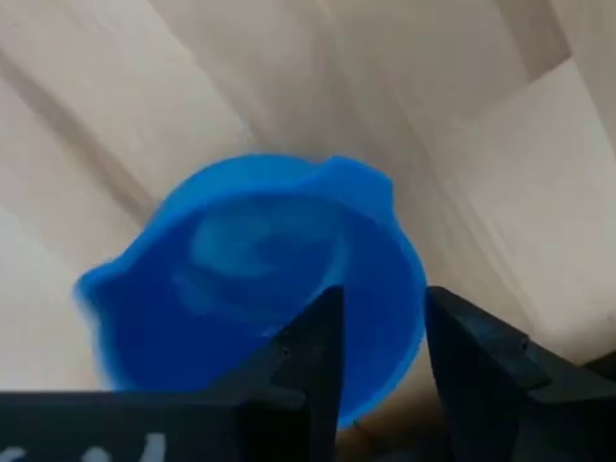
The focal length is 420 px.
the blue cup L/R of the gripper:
left
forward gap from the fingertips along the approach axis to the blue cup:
4.1 cm
